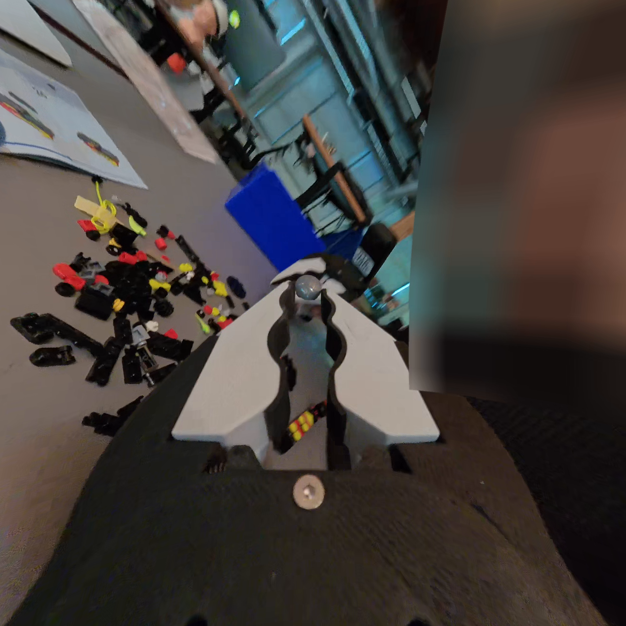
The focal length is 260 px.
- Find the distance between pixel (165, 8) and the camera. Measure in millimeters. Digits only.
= 1677
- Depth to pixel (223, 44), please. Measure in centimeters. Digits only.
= 446.5
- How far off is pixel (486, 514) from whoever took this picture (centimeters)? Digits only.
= 5.0
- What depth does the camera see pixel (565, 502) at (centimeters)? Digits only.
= 21.0
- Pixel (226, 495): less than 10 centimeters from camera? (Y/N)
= Y
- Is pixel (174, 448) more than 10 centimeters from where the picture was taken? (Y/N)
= N
